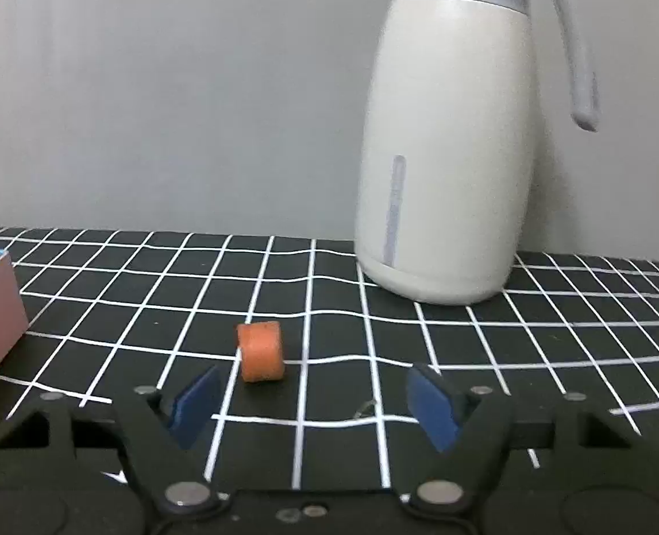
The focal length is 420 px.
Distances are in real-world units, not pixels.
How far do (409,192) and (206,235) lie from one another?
204 mm

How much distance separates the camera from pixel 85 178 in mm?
400

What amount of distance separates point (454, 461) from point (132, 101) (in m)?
0.419

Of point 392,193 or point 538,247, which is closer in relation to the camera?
point 392,193

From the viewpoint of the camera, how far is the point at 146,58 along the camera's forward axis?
347 millimetres

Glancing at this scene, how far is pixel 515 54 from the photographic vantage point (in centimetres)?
22.6

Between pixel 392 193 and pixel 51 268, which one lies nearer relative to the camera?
pixel 392 193

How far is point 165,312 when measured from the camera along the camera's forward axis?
27.1 cm

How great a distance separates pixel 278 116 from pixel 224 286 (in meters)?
0.169

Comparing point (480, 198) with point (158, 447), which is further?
point (480, 198)

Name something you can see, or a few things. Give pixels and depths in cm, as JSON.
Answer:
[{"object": "tall cream jug", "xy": [446, 132], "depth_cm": 24.5}]

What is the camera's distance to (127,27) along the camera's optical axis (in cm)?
33.3

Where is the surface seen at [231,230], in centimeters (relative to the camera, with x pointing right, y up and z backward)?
(-9.8, 3.7, -41.9)

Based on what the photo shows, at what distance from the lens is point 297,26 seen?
0.336 m

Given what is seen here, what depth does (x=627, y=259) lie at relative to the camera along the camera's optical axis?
394mm

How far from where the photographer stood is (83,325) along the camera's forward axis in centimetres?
24.8

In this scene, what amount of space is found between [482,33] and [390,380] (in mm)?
211

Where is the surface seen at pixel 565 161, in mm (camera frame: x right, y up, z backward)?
(238, 106, -373)
